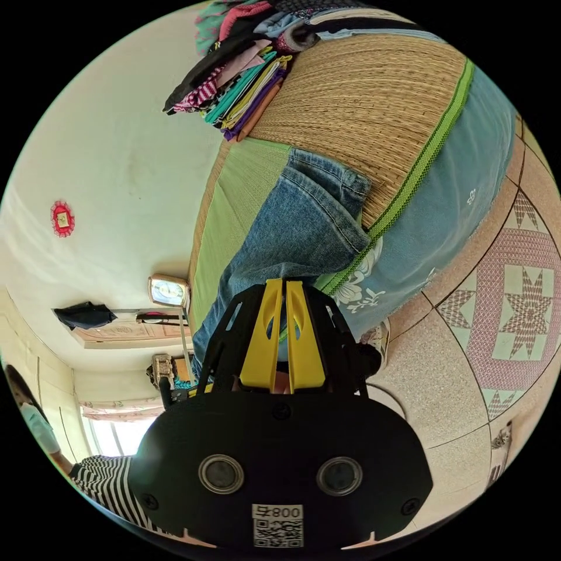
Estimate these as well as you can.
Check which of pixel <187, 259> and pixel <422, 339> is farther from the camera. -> pixel <187, 259>
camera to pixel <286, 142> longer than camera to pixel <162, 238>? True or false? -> false
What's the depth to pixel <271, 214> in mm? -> 263 mm
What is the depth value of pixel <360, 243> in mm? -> 147 mm
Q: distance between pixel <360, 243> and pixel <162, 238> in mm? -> 1281 mm
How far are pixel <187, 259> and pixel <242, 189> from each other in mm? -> 1028 mm
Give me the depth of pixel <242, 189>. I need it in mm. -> 410 mm
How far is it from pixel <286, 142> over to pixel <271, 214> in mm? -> 170 mm
